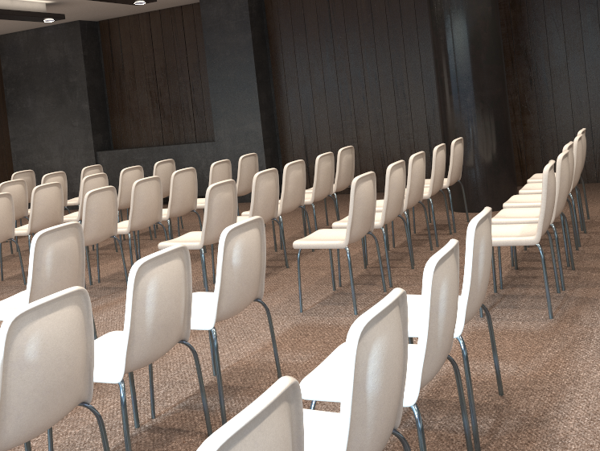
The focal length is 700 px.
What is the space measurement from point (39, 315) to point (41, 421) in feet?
1.16

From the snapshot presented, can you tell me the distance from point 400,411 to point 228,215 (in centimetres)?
344

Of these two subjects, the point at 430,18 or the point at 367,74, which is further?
the point at 367,74

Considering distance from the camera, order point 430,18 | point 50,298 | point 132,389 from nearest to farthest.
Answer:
point 50,298, point 132,389, point 430,18

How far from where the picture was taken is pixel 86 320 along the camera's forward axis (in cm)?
260

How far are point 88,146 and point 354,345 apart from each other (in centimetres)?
1092

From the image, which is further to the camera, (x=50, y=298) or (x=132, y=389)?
(x=132, y=389)

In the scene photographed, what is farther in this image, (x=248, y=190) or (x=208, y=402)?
(x=248, y=190)

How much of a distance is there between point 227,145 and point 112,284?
14.9 feet

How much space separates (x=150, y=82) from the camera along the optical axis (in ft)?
38.0

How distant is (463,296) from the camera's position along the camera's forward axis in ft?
9.35

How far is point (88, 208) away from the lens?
5.89m

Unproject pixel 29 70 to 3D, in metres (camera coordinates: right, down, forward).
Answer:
(-4.69, -2.68, 12.22)

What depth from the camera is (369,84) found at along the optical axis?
985 centimetres

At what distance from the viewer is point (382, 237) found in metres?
7.05

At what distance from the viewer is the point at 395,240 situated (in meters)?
6.87

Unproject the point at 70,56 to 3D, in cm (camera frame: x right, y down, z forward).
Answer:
(-385, -282, 1175)

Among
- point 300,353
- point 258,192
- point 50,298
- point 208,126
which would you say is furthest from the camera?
point 208,126

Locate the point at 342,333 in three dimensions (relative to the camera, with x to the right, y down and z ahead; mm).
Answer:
(262, 644, 4462)

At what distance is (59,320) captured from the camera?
2.42m

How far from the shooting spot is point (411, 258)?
18.8ft

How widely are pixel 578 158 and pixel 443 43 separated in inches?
95.7

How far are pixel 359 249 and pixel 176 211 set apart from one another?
1.81 metres
